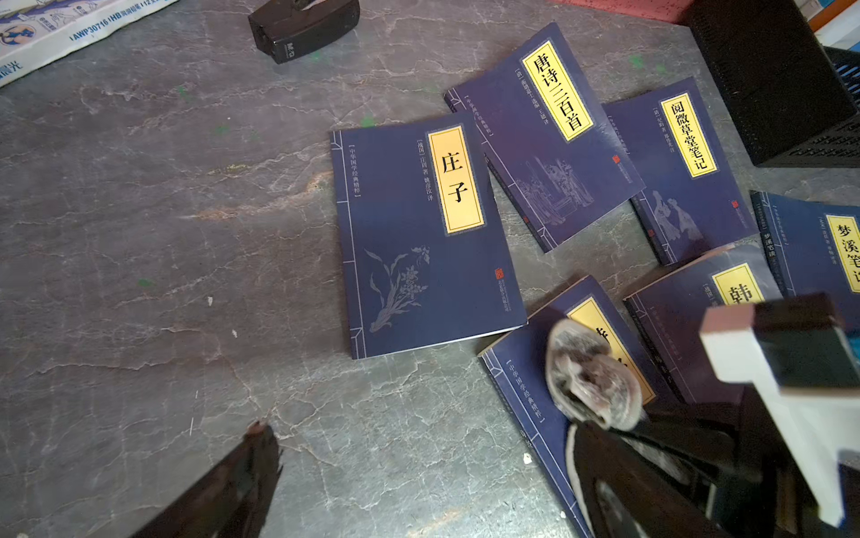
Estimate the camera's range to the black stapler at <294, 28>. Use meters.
approximately 0.274 m
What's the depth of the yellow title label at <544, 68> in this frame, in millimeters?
approximately 312 mm
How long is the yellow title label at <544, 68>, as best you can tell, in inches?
approximately 3.7 in
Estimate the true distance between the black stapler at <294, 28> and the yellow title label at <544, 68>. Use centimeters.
approximately 24.6 cm
